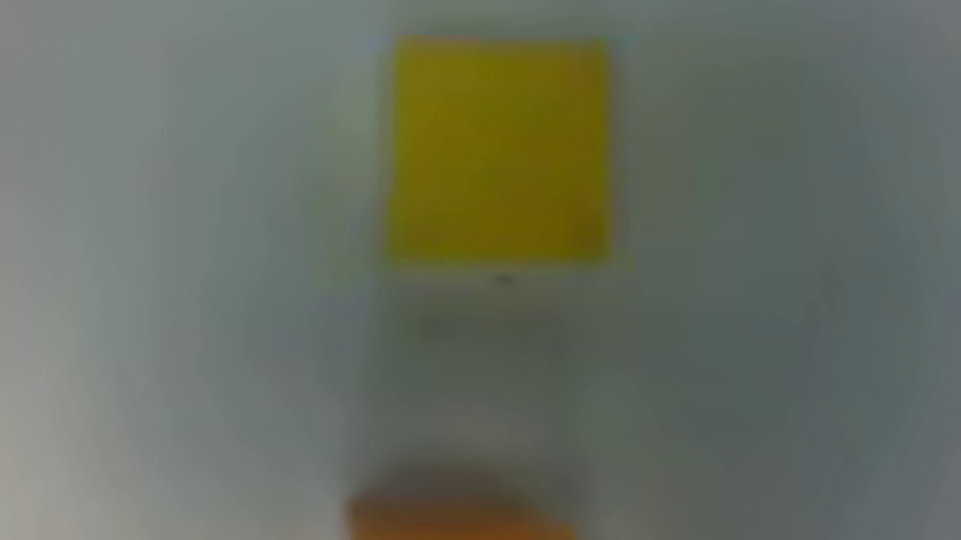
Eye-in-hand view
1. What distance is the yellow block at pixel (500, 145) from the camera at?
Around 27.1 cm.
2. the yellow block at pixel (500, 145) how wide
Maybe 3.9 cm.
